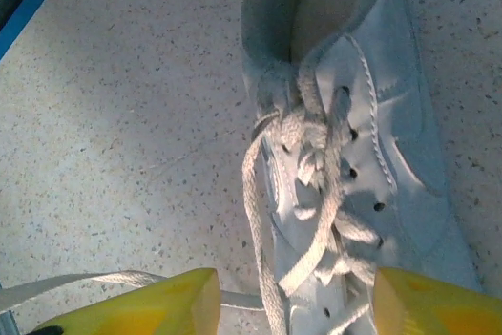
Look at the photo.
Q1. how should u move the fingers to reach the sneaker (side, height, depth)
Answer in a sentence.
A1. The hand-frame displacement from the fingertips to the sneaker is 1.5 cm to the right, 2.4 cm up and 3.9 cm forward.

